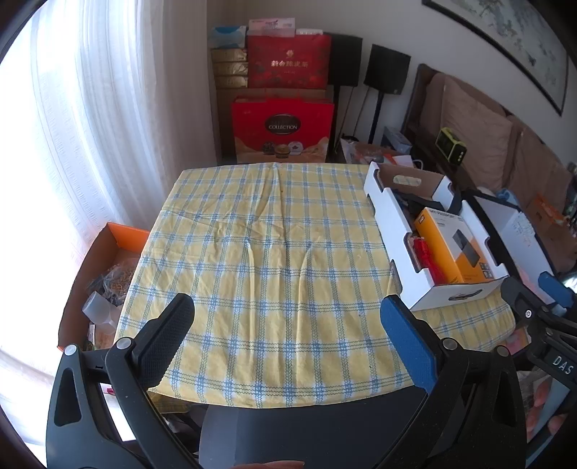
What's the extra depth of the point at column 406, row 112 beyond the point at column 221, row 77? About 34.9 centimeters.
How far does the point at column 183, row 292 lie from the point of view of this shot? The depth is 24.7 centimeters.
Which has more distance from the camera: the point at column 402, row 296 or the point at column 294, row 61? The point at column 294, row 61 is further.
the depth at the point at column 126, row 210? It's roughly 44.2 centimeters from the lens.
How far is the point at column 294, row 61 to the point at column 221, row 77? About 25.5 centimeters.
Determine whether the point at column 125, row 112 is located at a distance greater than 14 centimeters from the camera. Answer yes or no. yes
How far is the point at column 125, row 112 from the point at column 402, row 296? The distance is about 55.5 centimeters.
